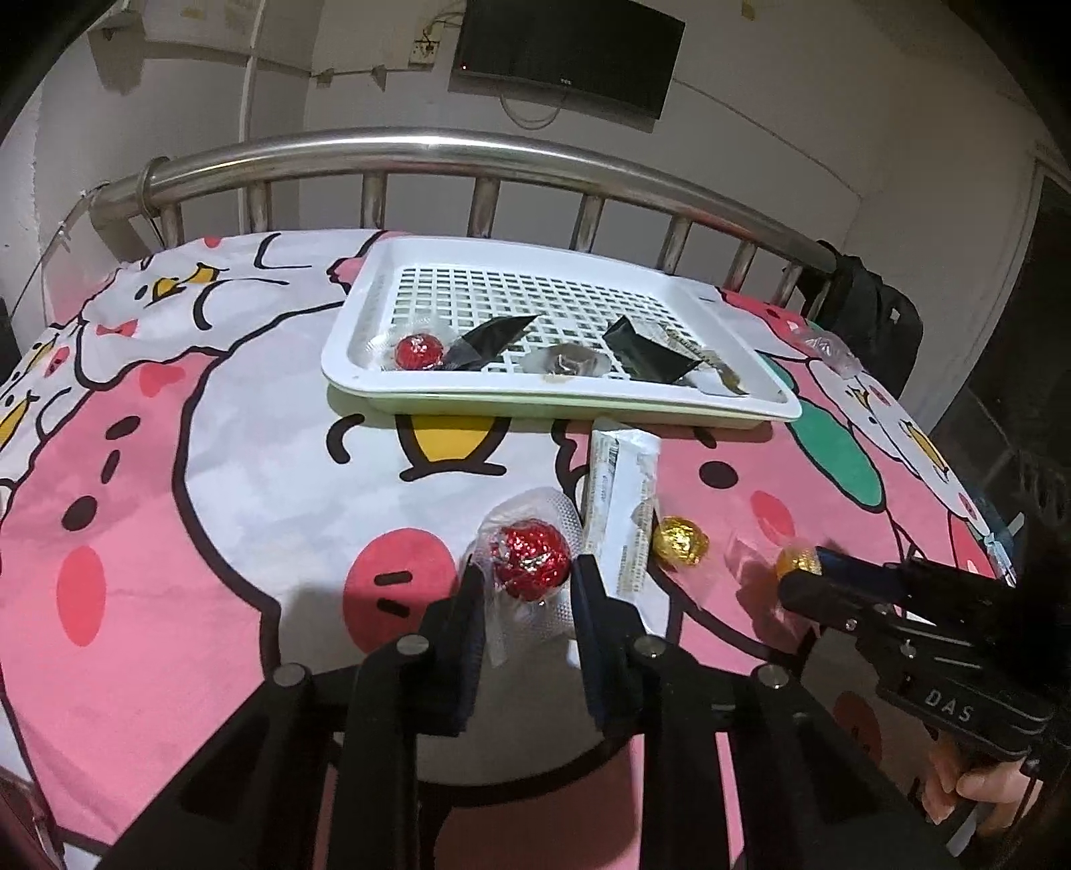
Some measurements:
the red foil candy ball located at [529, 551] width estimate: 2 centimeters
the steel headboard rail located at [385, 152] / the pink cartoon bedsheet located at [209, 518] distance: 42 centimeters
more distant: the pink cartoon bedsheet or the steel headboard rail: the steel headboard rail
